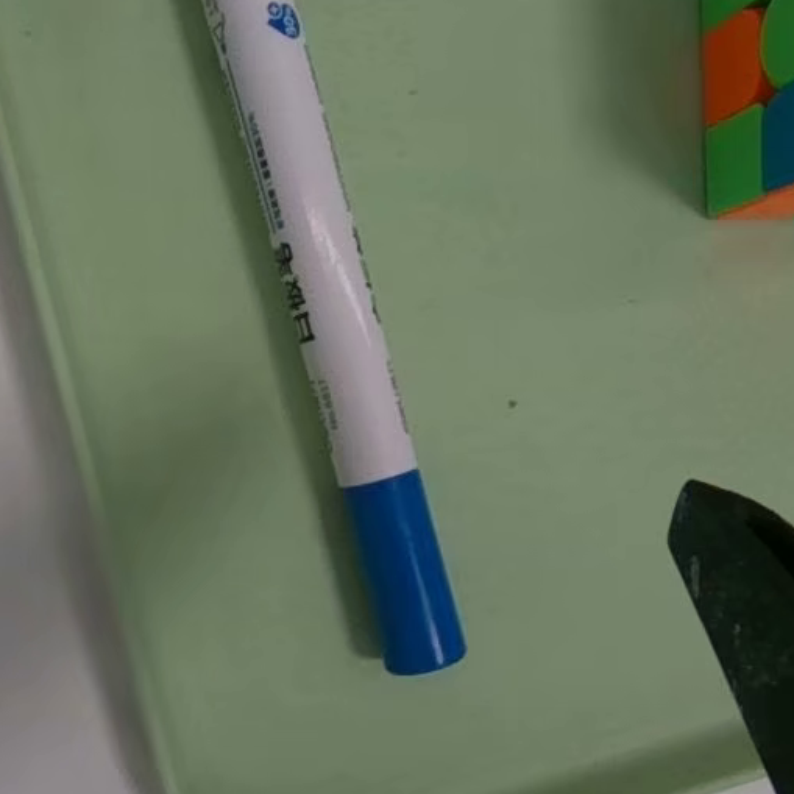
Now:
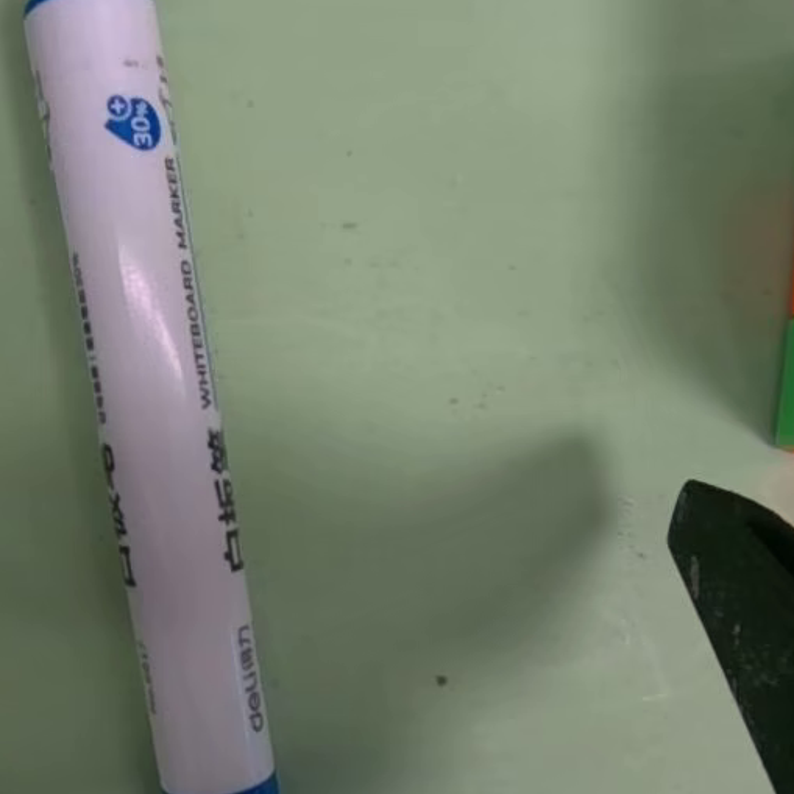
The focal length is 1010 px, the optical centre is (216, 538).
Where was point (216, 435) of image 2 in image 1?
[355, 230]
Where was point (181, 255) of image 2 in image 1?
[321, 108]
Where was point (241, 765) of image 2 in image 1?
[397, 455]
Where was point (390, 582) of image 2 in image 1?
[469, 337]
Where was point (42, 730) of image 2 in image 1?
[241, 471]
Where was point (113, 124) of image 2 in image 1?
[272, 21]
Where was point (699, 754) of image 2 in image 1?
[688, 437]
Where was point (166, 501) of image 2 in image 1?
[331, 274]
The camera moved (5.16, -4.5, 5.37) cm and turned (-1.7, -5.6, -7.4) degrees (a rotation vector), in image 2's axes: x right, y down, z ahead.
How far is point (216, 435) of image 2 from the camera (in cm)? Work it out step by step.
Match in image 1: (355, 230)
Lens distortion: small
Corrected for the turn = (355, 230) rotated by (1.7, 5.6, 7.4) degrees = (501, 218)
Disparity in x = 501 - 216 = 285 px
Pixels from centre = 501 - 216 = 285 px
Depth = (focal length × move right - pixels from centre × move ahead) / disparity = (1010 × 5.16 - 285 × 5.37) / 285 = (5211.6 - 1530.45) / 285 = 3681.15 / 285 = 12.9 cm
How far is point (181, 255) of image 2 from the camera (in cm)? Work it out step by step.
Match in image 1: (321, 108)
Lens distortion: small
Corrected for the turn = (321, 108) rotated by (1.7, 5.6, 7.4) degrees = (483, 88)
Disparity in x = 483 - 181 = 302 px
Pixels from centre = 483 - 216 = 267 px
Depth = (focal length × move right - pixels from centre × move ahead) / disparity = (1010 × 5.16 - 267 × 5.37) / 302 = (5211.6 - 1433.79) / 302 = 3777.81 / 302 = 12.5 cm
